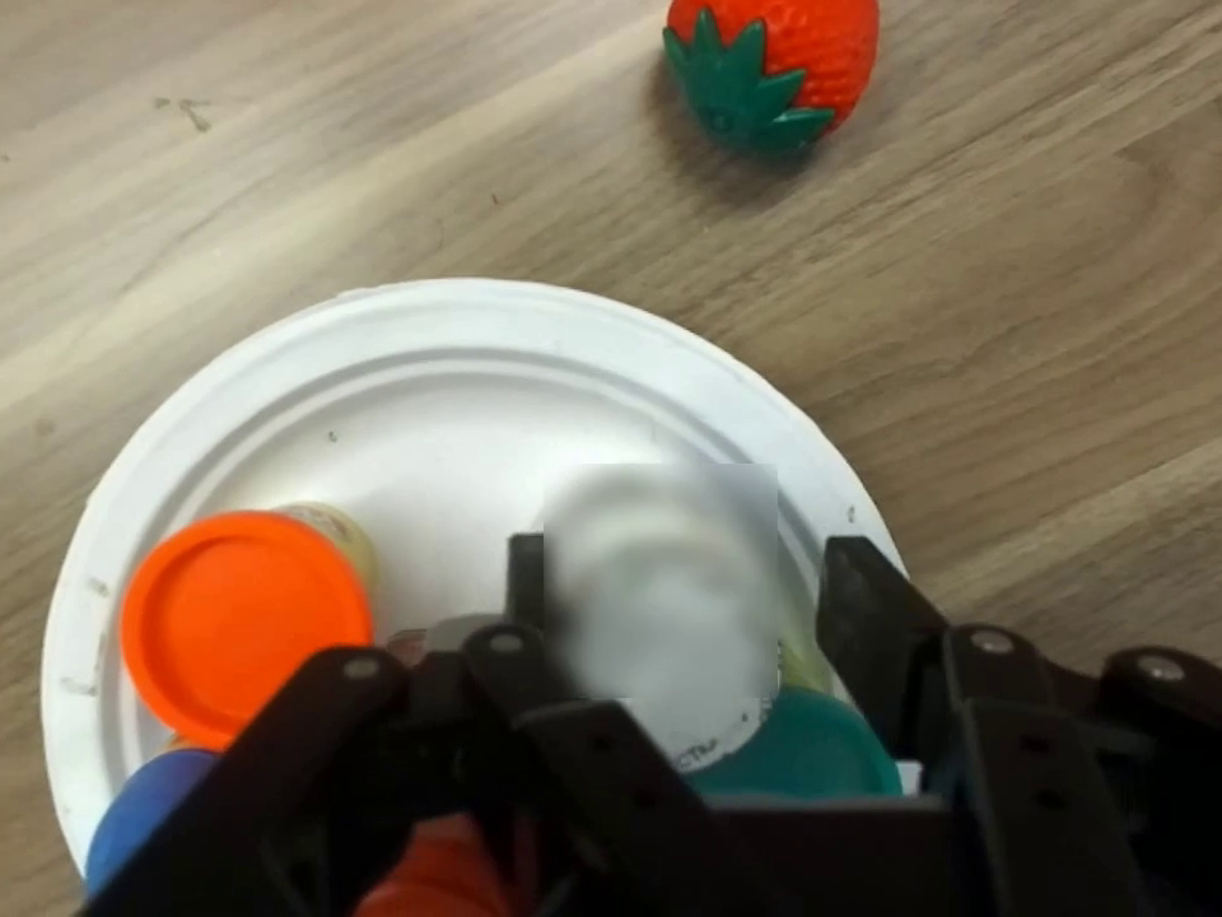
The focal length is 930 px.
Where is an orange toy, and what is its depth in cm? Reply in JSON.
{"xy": [769, 59], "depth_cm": 18.8}
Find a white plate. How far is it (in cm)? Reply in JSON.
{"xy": [413, 405], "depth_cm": 23.4}
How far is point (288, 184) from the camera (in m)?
0.232
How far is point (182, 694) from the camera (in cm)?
19.6
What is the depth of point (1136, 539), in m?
0.241
